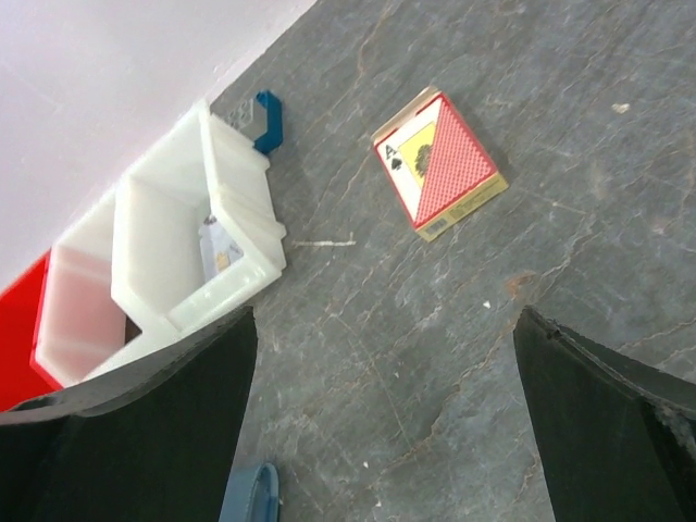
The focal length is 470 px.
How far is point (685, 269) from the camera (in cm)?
23.2
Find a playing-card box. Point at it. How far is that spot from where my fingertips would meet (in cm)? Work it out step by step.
Where the fingertips would meet: at (385, 315), depth ≈ 15.0 cm
Playing-card box: at (438, 165), depth ≈ 31.6 cm
Forward = object depth - fingertip depth = 31.6 - 15.0 = 16.6 cm
Right of the fingertips ≈ 3.4 cm
Down from the fingertips ≈ -8.2 cm
Distance = √(forward² + right² + down²) = √(16.6² + 3.4² + (-8.2)²) = 18.8 cm
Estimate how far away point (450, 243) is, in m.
0.31
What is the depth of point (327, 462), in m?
0.30
